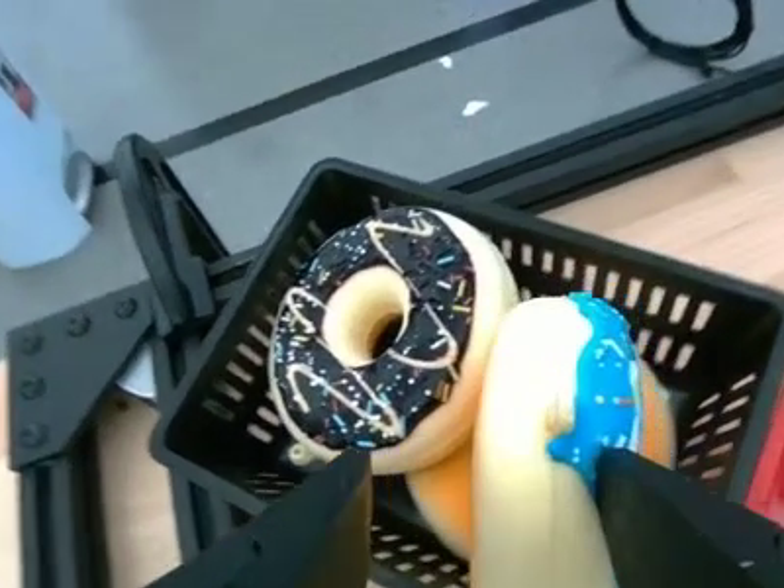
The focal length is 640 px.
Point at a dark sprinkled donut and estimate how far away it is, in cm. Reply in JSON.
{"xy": [355, 404], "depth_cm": 18.0}
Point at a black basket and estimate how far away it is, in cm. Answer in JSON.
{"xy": [714, 322], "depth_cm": 18.5}
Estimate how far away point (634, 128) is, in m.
0.25
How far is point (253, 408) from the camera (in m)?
0.22
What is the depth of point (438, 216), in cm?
18.9
